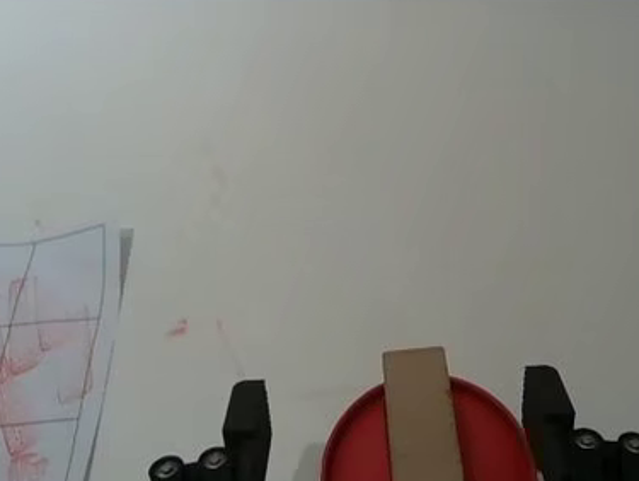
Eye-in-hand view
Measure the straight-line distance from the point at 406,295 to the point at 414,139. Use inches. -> 3.0 inches
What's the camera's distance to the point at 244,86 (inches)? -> 12.6 inches
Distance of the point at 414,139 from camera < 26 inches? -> yes
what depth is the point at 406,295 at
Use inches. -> 10.1 inches
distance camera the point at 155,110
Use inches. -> 12.5 inches
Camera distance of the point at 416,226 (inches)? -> 10.7 inches
